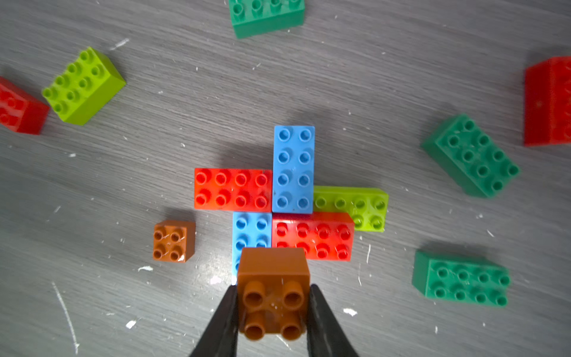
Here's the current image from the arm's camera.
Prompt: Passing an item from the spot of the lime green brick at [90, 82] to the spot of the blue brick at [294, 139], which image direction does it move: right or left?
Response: right

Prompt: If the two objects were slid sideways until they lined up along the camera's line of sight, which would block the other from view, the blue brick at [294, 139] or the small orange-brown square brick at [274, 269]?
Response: the small orange-brown square brick

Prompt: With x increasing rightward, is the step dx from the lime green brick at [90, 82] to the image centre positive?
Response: yes

